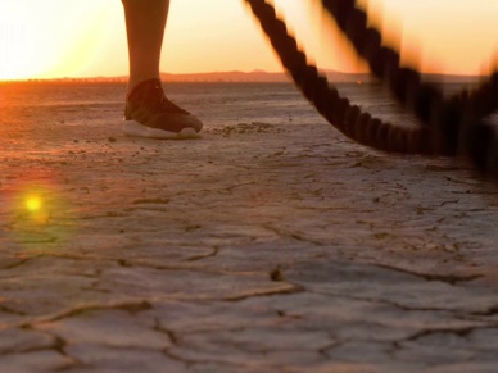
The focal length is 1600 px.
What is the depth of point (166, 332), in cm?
249.7
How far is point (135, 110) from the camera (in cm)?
451.5
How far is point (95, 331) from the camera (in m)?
2.50
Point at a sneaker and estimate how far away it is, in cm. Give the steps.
Position in the image: (157, 114)
Edge pixels: (127, 100), (198, 133)
Apparent size = √((198 − 127)² + (133 − 100)²) = 78 px
Actual size ≈ 21.8 cm
Depth = focal length × actual size / apparent size = 1600 × 21.8 / 78 = 447.2 cm
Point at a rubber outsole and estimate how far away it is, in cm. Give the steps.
Position in the image: (157, 132)
Edge pixels: (122, 128), (199, 136)
Apparent size = √((199 − 122)² + (136 − 128)²) = 77 px
Actual size ≈ 22.2 cm
Depth = focal length × actual size / apparent size = 1600 × 22.2 / 77 = 461.3 cm
